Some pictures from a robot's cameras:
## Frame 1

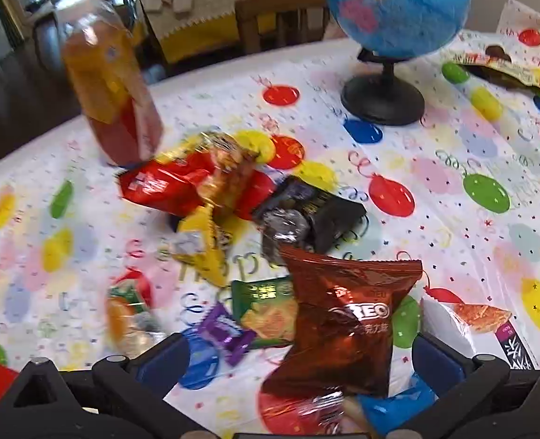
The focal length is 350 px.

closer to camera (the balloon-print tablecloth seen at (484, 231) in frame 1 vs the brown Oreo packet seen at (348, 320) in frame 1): The brown Oreo packet.
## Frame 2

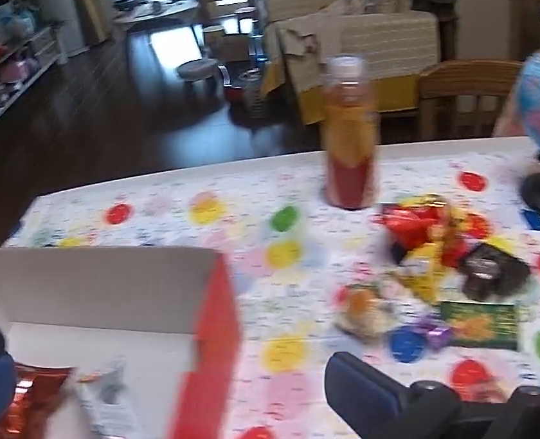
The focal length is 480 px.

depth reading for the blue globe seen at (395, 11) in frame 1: 23.5 centimetres.
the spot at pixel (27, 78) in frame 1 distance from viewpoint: 239.9 centimetres.
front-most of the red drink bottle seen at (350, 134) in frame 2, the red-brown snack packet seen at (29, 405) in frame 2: The red-brown snack packet.
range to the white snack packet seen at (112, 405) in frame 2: 37.7 centimetres.
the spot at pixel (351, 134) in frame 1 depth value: 34.5 centimetres.
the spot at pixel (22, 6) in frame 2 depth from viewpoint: 371.1 centimetres.
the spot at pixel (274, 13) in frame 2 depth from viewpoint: 258.9 centimetres.
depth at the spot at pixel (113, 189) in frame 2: 71.0 centimetres.
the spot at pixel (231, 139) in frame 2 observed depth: 245.6 centimetres.
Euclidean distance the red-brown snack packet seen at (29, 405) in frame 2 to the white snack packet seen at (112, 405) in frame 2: 7.5 centimetres.
